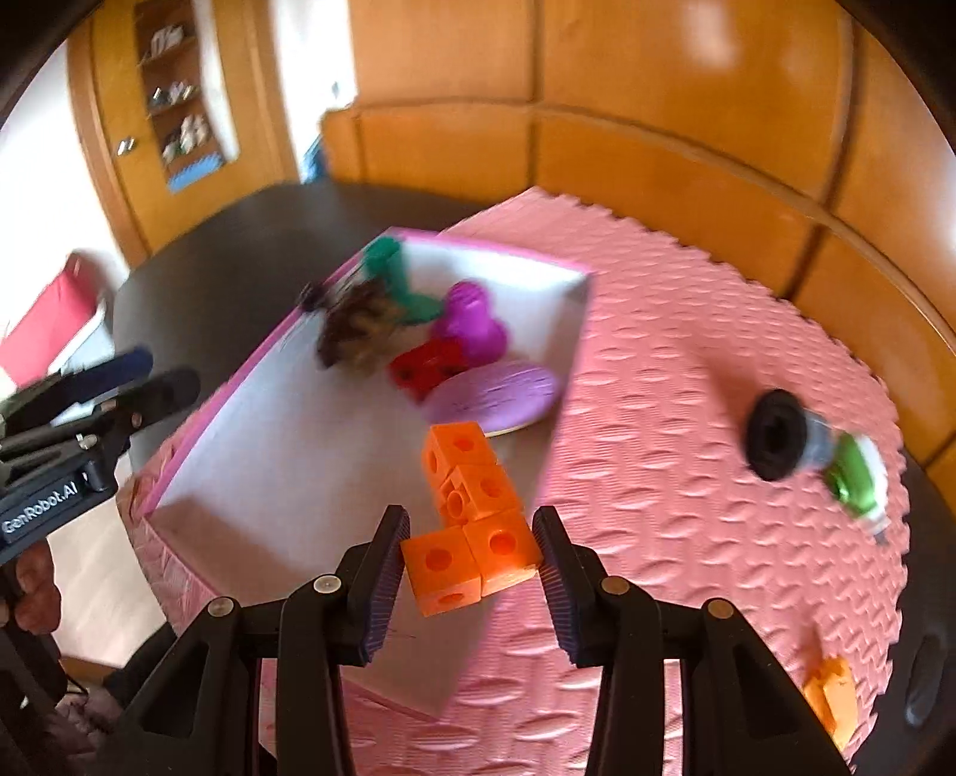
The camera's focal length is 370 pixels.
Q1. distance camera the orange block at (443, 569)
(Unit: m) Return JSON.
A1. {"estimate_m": 0.101}

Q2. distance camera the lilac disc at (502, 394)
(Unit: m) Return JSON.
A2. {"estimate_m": 0.188}

